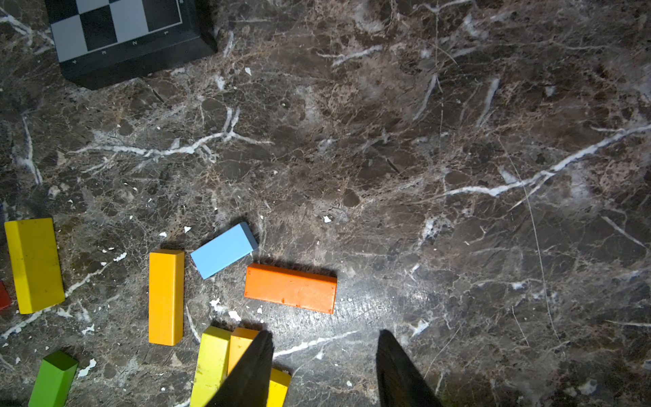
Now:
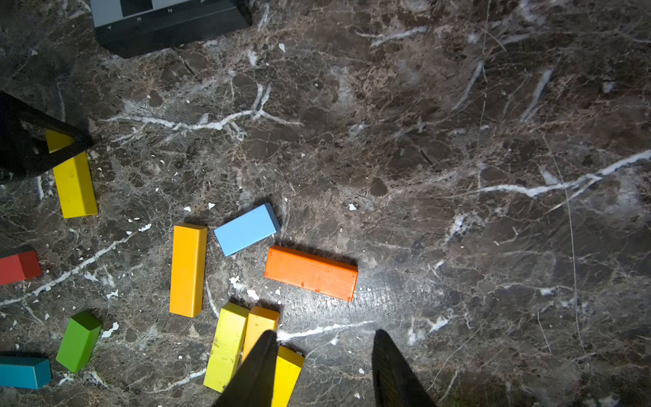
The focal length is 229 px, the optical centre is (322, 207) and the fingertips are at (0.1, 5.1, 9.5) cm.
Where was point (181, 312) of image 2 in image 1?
[161, 341]
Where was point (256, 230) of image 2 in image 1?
[233, 249]
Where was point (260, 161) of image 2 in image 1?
[233, 181]
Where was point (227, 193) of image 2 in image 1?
[202, 215]
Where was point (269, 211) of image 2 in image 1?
[244, 229]
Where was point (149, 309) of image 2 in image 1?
[128, 341]
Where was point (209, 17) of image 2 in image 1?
[175, 46]
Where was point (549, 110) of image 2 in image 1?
[501, 114]
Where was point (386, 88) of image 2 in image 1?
[350, 103]
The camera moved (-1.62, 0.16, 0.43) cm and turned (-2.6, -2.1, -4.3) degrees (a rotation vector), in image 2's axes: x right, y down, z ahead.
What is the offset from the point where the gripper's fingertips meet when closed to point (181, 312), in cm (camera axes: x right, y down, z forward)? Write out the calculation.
Same point in image 1: (161, 341)
Lens distortion: small
Corrected for the turn = (161, 341) rotated by (2.6, 2.1, 4.3) degrees = (168, 313)
Parallax in x = 168 - 181 = -13 px
Pixels from centre = 168 - 322 = -154 px
Depth = (focal length · move right - pixels from centre · move ahead) / parallax = (229 · (-1.62) - (-154) · 0.43) / (-13) = (-370.98 - (-66.22)) / (-13) = -304.76 / (-13) = 23.4 cm
Right of the camera ≈ -14.5 cm
Down from the camera ≈ 10.1 cm
From the fingertips = (right, down, depth) - fingertips = (-14.5, 10.1, 23.4) - (0.1, 5.1, 9.5) = (-14.6, 5.0, 13.9) cm
If I closed now, would that point be between the fingertips? no
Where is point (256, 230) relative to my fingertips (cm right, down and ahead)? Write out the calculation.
Same point in image 1: (233, 249)
Lens distortion: small
Corrected for the turn = (233, 249) rotated by (2.6, 2.1, 4.3) degrees = (241, 232)
Parallax in x = 241 - 256 = -15 px
Pixels from centre = 241 - 322 = -81 px
Depth = (focal length · move right - pixels from centre · move ahead) / parallax = (229 · (-1.62) - (-81) · 0.43) / (-15) = (-370.98 - (-34.83)) / (-15) = -336.15 / (-15) = 22.4 cm
Right of the camera ≈ -6.5 cm
Down from the camera ≈ 2.1 cm
From the fingertips = (right, down, depth) - fingertips = (-6.5, 2.1, 22.4) - (0.1, 5.1, 9.5) = (-6.6, -3.0, 12.9) cm
If I closed now, would that point be between the fingertips? no
